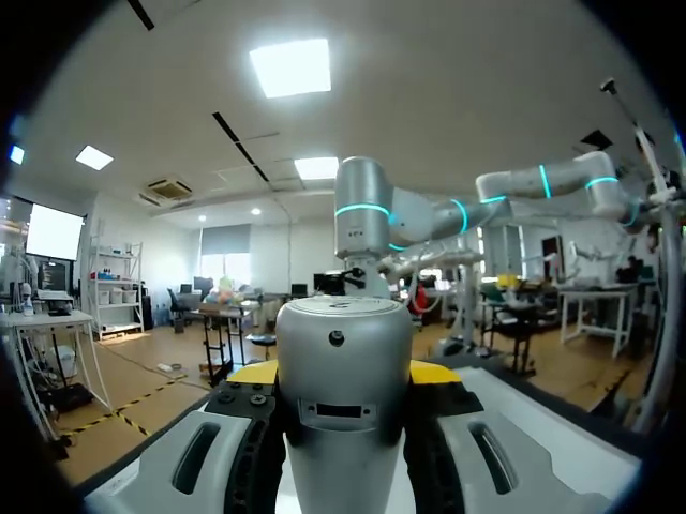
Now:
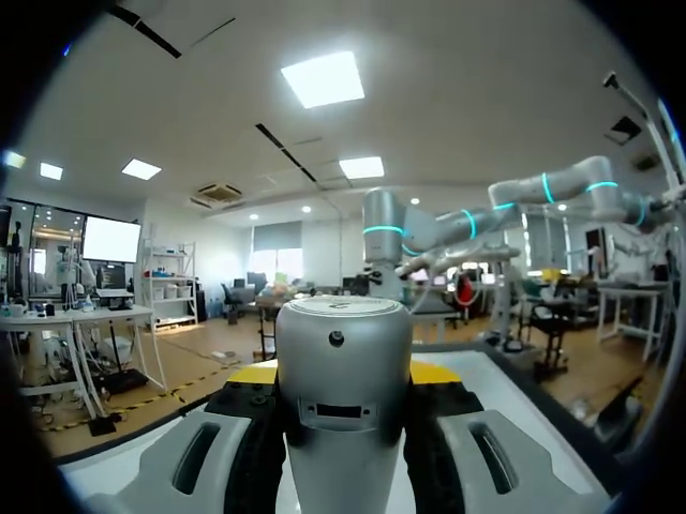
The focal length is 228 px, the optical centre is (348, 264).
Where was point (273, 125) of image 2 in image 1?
[231, 115]
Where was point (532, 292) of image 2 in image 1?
[494, 298]
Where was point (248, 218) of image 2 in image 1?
[196, 219]
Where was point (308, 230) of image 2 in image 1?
[257, 234]
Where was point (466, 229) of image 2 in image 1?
[457, 221]
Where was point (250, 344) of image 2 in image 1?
[196, 355]
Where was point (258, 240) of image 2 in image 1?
[206, 243]
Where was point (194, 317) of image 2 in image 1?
[140, 325]
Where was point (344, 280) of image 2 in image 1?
[293, 286]
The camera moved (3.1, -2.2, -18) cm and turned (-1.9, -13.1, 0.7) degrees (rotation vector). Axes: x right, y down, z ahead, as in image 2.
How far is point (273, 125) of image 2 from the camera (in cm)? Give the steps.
Match in image 1: (231, 115)
Lens distortion: too large to triangulate
Depth by eye ≈ 206.3 cm
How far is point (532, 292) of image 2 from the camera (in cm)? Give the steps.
Match in image 1: (494, 298)
Lens distortion: too large to triangulate
Depth by eye ≈ 179.2 cm
